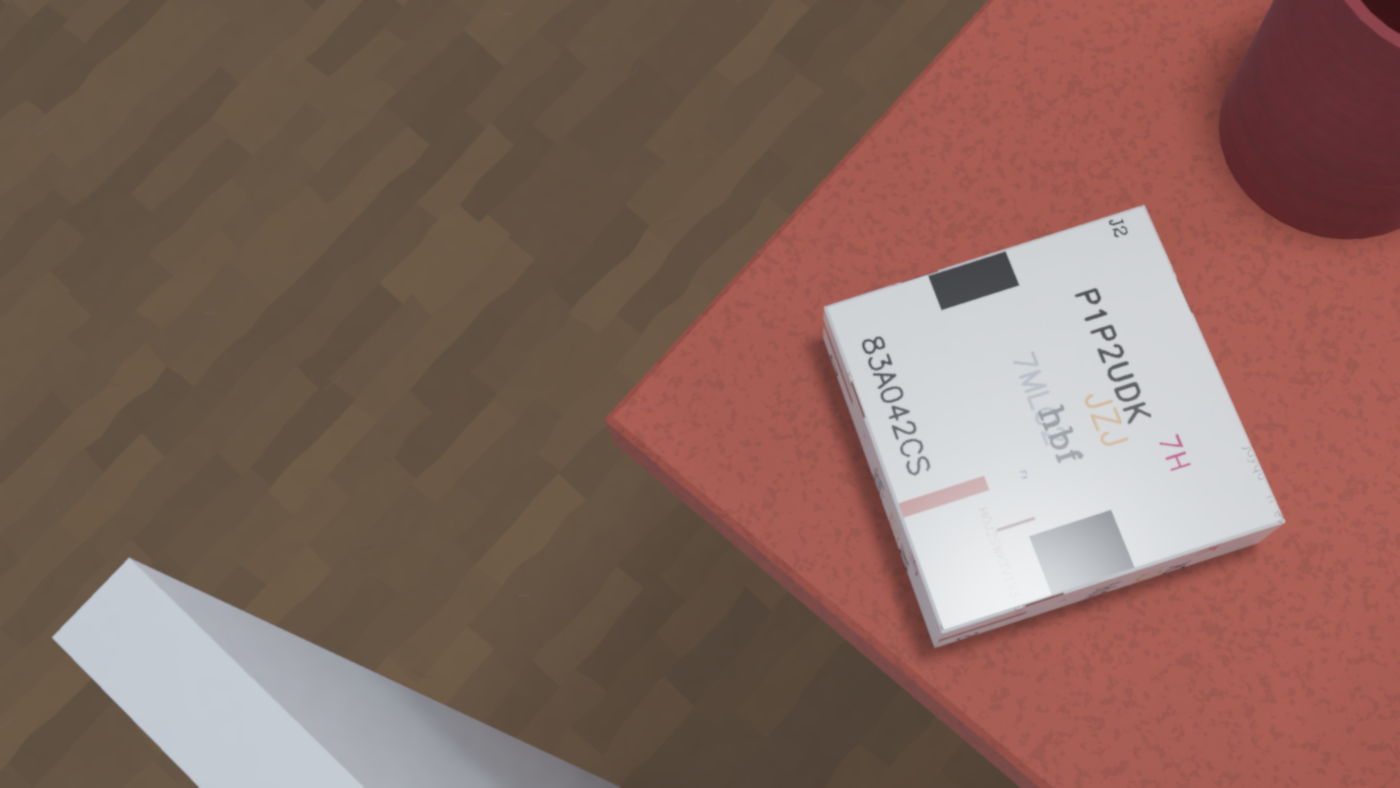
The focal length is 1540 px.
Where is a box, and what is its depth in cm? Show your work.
Location: (1046, 426)
Edges: (875, 480), (1215, 366)
Size in the image = sqrt((1215 - 875)**2 + (480 - 366)**2) = 359 px
True size ~ 9.3 cm
Depth = focal length * true size / size in the image = 1540 * 9.3 / 359 = 39.9 cm
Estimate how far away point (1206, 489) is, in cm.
39.2
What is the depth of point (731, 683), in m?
1.068
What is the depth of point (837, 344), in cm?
41.1
